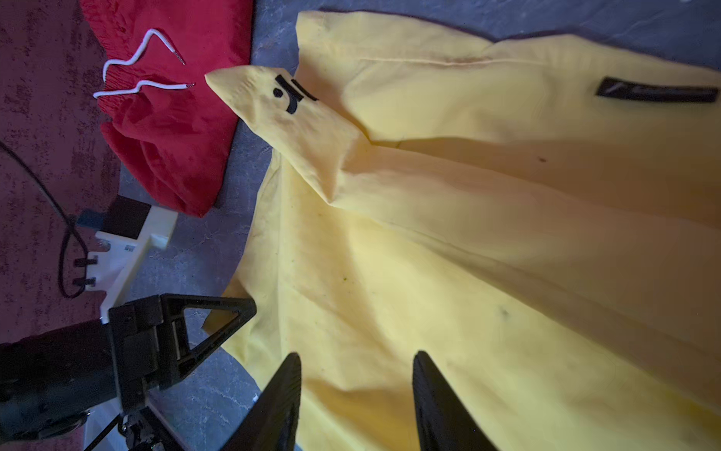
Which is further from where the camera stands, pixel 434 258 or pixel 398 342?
pixel 398 342

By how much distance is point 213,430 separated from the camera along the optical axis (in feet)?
0.988

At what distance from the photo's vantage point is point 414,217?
0.468 feet

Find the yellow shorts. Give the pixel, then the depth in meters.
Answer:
(488, 243), 0.132 meters

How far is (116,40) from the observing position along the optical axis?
33.2cm

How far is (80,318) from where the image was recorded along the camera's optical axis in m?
0.484

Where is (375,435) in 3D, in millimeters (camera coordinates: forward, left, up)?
(167, -9, -125)

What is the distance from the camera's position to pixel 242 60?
0.265 meters

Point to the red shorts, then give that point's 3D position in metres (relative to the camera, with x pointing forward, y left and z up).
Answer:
(176, 116), at (0.287, 0.210, 0.117)

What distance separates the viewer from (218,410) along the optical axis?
29.7 centimetres

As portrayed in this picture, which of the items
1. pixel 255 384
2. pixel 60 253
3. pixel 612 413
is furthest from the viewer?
pixel 60 253

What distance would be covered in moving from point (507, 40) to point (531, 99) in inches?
1.43

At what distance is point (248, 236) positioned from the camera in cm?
26.7

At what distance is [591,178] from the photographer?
0.426 ft

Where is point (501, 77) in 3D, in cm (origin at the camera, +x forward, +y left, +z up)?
(14.7, -8.0, 7.9)

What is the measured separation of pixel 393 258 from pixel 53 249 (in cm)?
61.8

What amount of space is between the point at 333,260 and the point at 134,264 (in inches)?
6.19

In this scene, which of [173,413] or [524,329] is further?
[173,413]

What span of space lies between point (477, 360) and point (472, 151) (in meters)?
0.111
